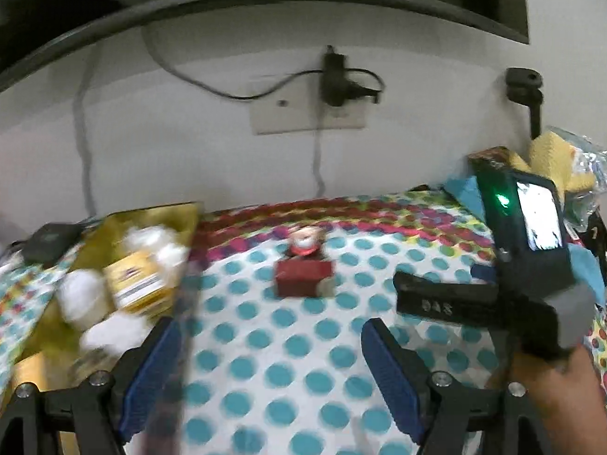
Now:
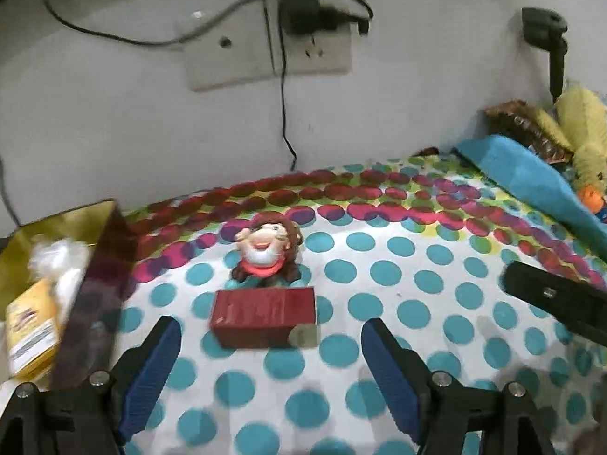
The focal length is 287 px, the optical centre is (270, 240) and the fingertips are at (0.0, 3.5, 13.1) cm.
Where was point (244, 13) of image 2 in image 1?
[295, 83]
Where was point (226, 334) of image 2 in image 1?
[282, 284]
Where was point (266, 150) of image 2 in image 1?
[302, 180]
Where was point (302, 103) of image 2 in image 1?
[330, 149]
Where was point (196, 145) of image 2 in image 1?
[253, 172]
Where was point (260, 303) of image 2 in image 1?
[302, 267]
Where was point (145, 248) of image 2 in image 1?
[215, 240]
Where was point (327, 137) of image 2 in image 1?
[345, 174]
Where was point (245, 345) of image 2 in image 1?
[290, 294]
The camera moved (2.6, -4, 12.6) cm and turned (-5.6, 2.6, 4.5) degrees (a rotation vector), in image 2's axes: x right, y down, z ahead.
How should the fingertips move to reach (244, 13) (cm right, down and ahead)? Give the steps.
Match in image 1: (295, 83)
Lens distortion: too large to triangulate
Depth ≈ 20.9 cm
Right of the camera ≈ -2.5 cm
Down from the camera ≈ -21.7 cm
From the fingertips = (right, down, depth) - fingertips = (-2.5, -21.7, 20.9) - (0.0, 3.5, 13.1) = (-2.5, -25.2, 7.8) cm
Between the fingers? no
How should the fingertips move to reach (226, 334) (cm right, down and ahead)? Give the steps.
Match in image 1: (282, 284)
Lens distortion: small
Corrected for the turn = (282, 284) rotated by (5.6, -2.6, -4.5) degrees = (271, 255)
Parallax in y = 255 - 334 = -79 px
Pixels from centre = 255 - 240 = 15 px
Depth = (focal length * move down - pixels from centre * move ahead) / parallax = (287 * (-4) - 15 * 12.6) / (-79) = (-1148 - 189) / (-79) = -1337 / (-79) = 16.9 cm
Right of the camera ≈ -2.7 cm
Down from the camera ≈ 5.9 cm
From the fingertips = (right, down, depth) - fingertips = (-2.7, 5.9, 16.9) - (0.0, 3.5, 13.1) = (-2.7, 2.4, 3.8) cm
Between the fingers? no
